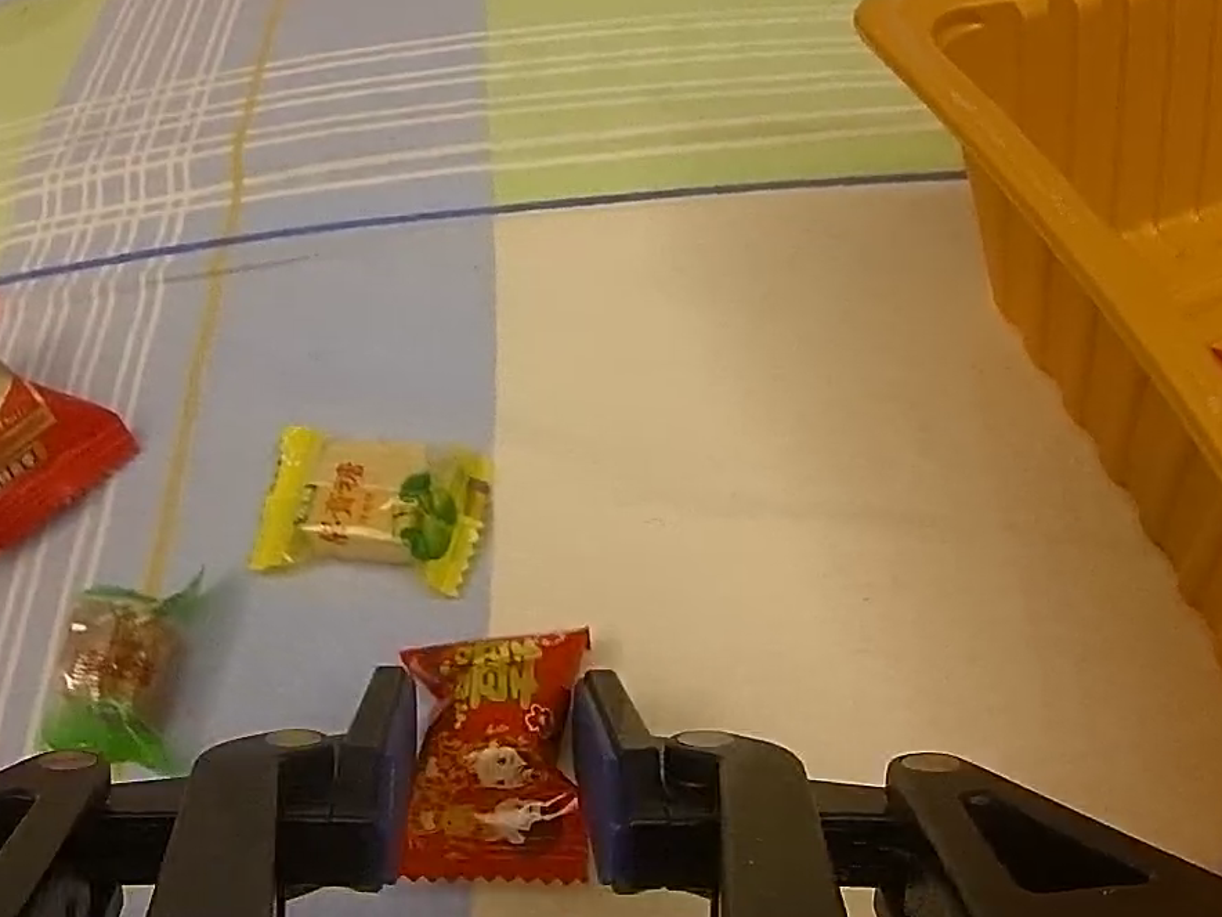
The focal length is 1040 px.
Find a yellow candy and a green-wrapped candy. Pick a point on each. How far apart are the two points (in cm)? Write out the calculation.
Yellow candy: pixel (373, 511), depth ≈ 19.5 cm
Green-wrapped candy: pixel (120, 674), depth ≈ 17.9 cm
Offset in the image plane ≈ 5.4 cm
Depth offset = 19.5 − 17.9 = 1.6 cm
Straight-line distance = √(offset in the image plane² + depth offset²) = √(5.4² + 1.6²) = 5.6 cm
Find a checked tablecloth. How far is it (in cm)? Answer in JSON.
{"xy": [705, 376], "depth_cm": 21.2}
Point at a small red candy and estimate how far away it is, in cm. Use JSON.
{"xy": [494, 757], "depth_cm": 15.9}
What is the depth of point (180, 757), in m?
0.18
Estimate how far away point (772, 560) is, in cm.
18.7
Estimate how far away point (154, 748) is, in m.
0.18
